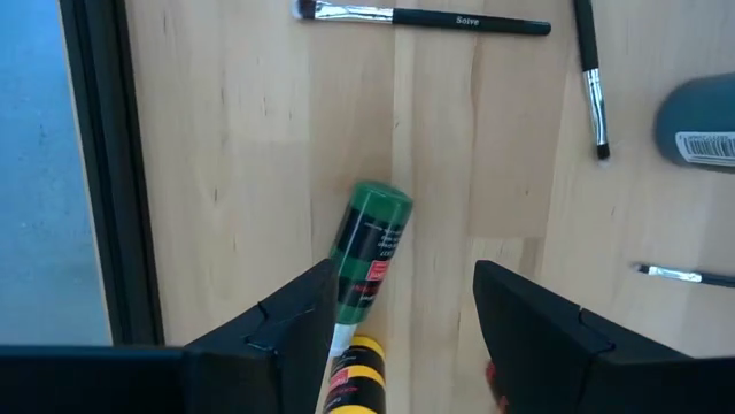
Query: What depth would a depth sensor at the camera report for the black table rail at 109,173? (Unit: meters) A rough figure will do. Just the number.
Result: 0.21
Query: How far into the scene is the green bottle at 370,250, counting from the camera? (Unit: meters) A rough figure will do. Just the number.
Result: 0.19
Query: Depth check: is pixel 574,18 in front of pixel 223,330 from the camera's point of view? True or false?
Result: False.
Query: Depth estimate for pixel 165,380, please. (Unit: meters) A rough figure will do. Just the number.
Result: 0.04
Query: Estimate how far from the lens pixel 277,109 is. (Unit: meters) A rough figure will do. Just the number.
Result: 0.21
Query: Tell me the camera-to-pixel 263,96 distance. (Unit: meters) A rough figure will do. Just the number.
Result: 0.21
